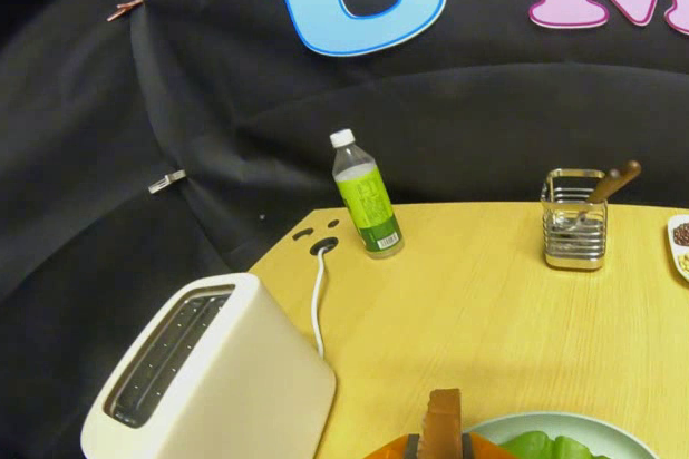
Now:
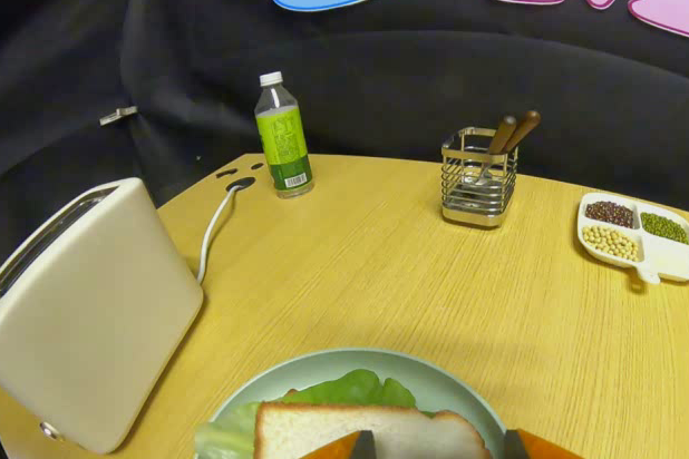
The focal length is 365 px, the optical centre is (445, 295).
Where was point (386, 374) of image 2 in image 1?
[555, 432]
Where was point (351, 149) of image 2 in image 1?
[428, 196]
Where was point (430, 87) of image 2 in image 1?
[496, 126]
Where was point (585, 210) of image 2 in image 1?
[674, 236]
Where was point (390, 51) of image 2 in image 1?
[446, 94]
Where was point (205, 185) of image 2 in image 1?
[285, 249]
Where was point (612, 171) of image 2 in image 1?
[684, 186]
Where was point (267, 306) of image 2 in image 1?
[405, 376]
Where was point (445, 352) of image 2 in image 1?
[590, 401]
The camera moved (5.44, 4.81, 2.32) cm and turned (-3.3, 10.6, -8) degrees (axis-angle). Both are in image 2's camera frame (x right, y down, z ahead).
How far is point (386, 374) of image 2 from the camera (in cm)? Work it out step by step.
Same point in image 1: (555, 432)
Lens distortion: too large to triangulate
Estimated depth ≈ 24.0 cm
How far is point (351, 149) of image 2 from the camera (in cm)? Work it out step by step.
Same point in image 1: (428, 196)
Lens distortion: too large to triangulate
Estimated depth ≈ 62.6 cm
